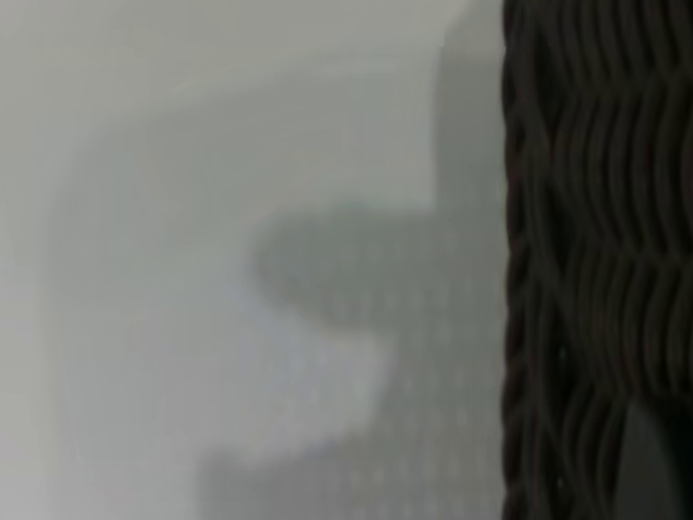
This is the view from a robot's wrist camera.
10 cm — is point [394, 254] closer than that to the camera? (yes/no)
no
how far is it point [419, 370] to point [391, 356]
0.8 cm
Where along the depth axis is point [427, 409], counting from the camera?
24.8 cm
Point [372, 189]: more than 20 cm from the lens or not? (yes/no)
yes
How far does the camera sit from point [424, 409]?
24.8 cm
